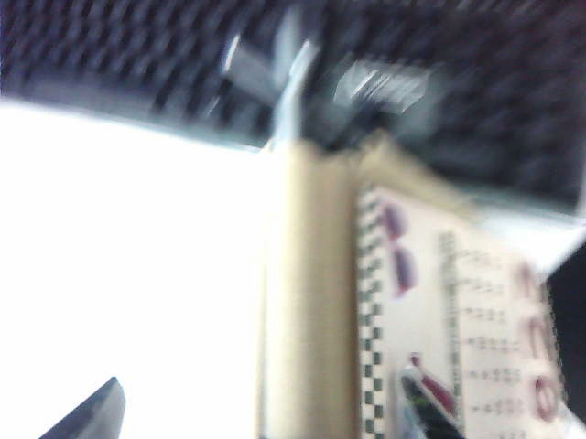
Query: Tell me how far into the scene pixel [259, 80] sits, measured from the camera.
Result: Along the camera's viewing axis, pixel [259, 80] is 252mm out.
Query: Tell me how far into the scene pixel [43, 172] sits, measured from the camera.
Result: Along the camera's viewing axis, pixel [43, 172] is 323mm out.
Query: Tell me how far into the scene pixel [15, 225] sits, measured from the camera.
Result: Along the camera's viewing axis, pixel [15, 225] is 316mm out.
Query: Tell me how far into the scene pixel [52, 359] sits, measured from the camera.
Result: Along the camera's viewing axis, pixel [52, 359] is 279mm out.
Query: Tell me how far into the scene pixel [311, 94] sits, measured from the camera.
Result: Along the camera's viewing axis, pixel [311, 94] is 241mm out.
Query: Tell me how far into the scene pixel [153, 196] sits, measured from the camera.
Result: Along the camera's viewing axis, pixel [153, 196] is 294mm out.
